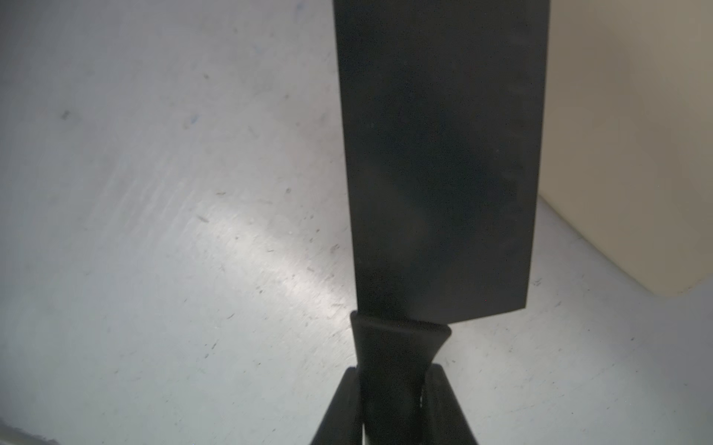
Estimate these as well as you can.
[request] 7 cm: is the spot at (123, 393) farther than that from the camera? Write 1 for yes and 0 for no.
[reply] 1
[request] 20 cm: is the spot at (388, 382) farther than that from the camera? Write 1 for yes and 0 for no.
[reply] 0
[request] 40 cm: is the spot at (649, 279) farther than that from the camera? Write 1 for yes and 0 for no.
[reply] 0
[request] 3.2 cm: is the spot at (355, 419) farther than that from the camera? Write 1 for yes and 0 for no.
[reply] 1
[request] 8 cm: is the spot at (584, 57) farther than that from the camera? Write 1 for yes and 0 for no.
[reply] 1
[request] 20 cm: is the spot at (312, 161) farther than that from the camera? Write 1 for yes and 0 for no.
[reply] 0
